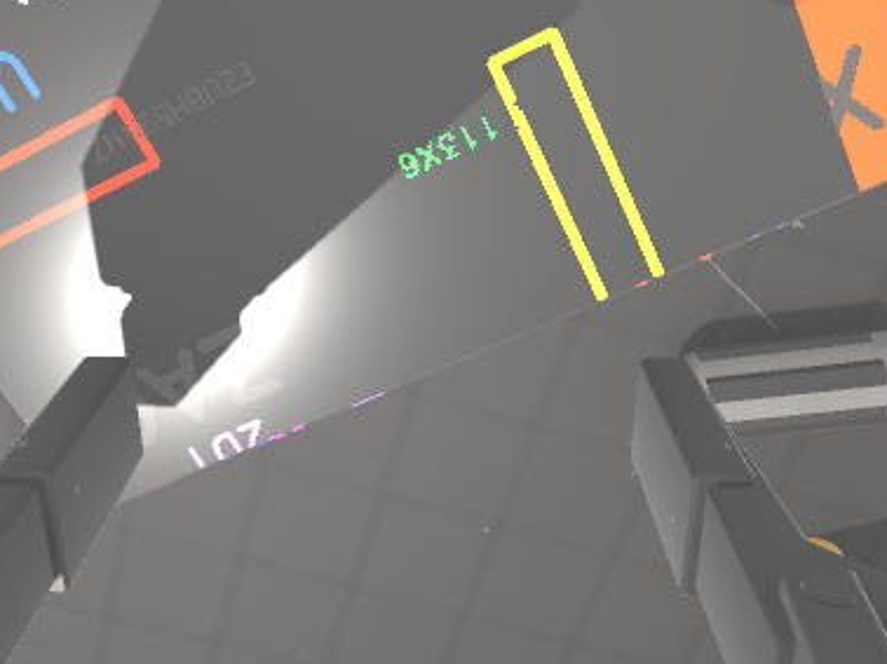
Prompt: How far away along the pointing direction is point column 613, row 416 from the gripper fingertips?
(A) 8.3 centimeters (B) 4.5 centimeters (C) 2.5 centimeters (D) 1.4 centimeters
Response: (A)

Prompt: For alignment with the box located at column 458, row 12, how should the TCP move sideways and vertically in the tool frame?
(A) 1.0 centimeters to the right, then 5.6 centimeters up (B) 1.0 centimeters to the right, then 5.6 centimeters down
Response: (A)

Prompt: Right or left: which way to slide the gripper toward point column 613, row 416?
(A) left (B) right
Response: (B)

